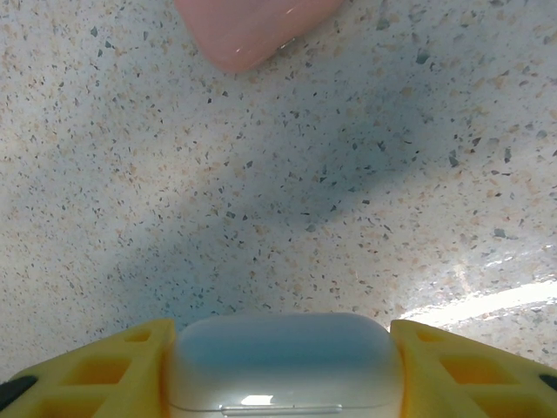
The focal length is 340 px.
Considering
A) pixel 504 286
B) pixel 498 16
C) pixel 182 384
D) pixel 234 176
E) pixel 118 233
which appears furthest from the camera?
pixel 118 233

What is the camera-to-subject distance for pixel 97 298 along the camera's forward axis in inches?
9.18

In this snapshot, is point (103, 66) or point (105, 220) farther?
point (105, 220)

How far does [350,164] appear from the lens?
5.28 inches

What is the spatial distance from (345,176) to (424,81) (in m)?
0.044

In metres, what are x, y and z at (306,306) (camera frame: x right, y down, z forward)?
(0.013, 0.046, 0.167)

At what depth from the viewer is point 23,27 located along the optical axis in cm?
17.2

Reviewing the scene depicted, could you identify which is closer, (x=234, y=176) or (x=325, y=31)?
(x=325, y=31)

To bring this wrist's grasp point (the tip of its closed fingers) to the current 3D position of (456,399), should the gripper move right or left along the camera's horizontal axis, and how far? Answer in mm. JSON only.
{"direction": "right", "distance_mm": 29}

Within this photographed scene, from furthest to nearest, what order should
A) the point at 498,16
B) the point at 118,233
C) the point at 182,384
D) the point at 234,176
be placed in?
the point at 118,233, the point at 234,176, the point at 498,16, the point at 182,384

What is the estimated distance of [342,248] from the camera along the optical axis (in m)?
0.148

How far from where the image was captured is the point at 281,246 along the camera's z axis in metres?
0.160

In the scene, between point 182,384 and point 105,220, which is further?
point 105,220

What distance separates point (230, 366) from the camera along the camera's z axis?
0.230ft

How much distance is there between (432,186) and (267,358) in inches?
3.53

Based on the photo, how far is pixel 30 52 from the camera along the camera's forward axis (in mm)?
176

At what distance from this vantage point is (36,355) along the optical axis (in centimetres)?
30.3

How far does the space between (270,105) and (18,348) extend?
0.339m

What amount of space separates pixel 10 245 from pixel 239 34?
0.248 meters

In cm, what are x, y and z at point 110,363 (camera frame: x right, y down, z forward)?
(-3.5, 3.1, 7.0)

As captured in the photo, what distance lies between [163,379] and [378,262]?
98mm

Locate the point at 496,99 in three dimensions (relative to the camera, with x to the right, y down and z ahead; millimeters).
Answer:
(70, -36, 108)

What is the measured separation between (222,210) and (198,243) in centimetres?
2.7

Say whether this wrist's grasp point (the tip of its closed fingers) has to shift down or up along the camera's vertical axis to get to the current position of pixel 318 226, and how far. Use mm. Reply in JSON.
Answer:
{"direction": "up", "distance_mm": 28}

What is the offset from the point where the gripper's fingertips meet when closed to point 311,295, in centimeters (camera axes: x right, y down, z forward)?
(1.4, 0.5, 7.1)

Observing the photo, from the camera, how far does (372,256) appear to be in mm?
144

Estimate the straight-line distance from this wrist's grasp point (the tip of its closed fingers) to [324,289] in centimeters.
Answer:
6.9
